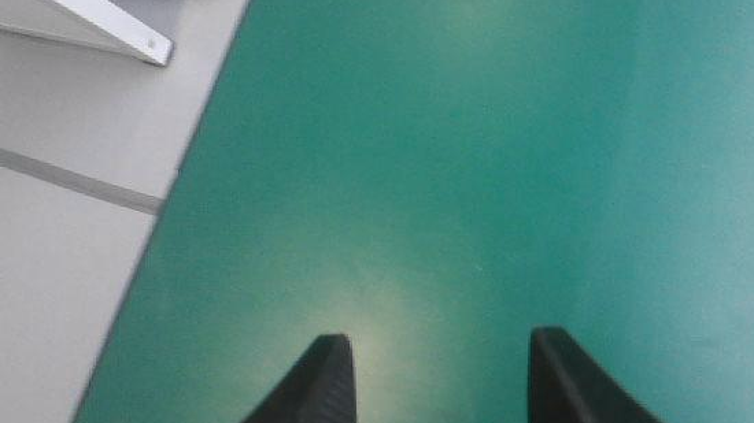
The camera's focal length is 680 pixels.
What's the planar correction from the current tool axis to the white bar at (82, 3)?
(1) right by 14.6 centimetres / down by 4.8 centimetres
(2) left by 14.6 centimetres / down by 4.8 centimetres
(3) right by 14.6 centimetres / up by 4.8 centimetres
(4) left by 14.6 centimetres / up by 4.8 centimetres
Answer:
(4)
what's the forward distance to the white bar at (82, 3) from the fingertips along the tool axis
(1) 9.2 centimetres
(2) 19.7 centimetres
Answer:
(2)
